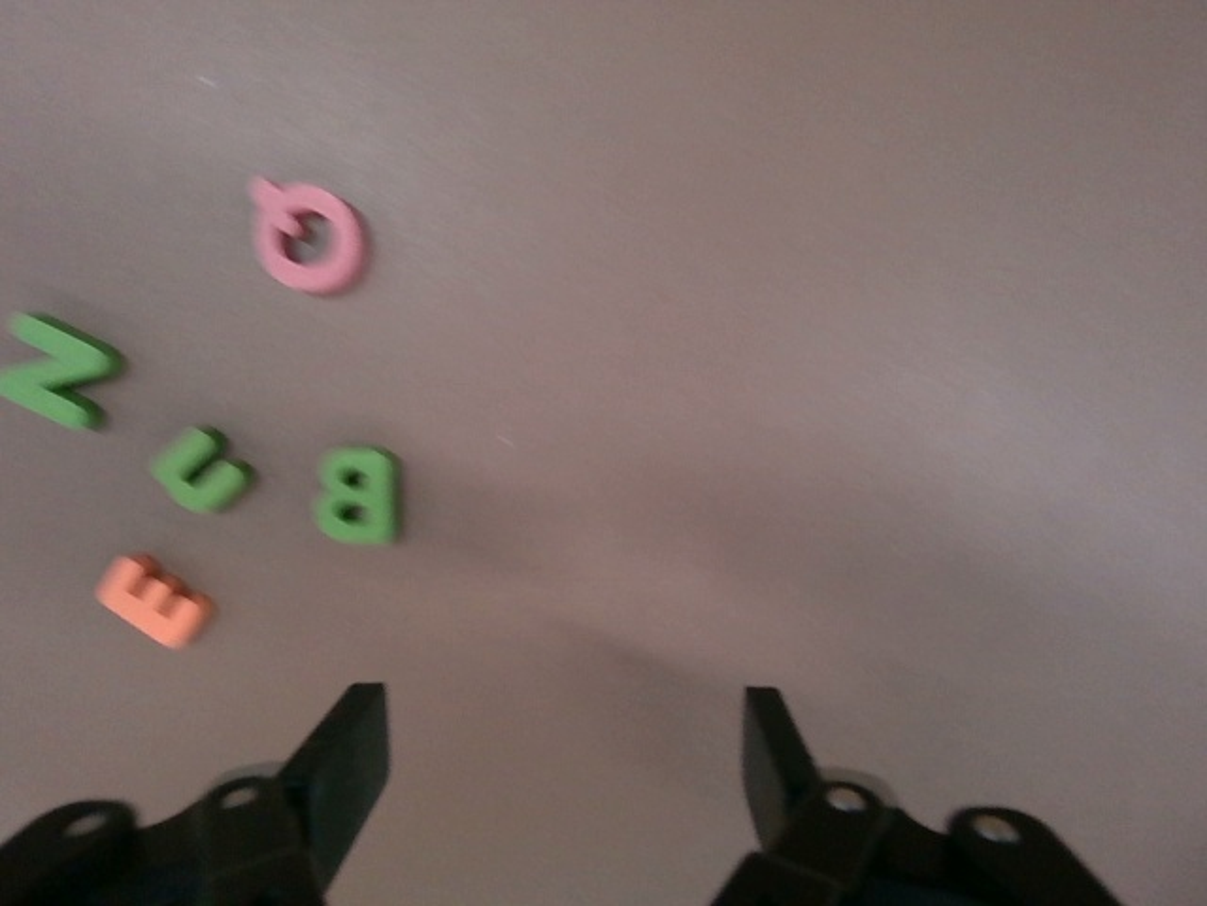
Determine whether the curved green letter at pixel (204, 470) is wider than 0.44 inches. Write 1 for yes and 0 for no.

1

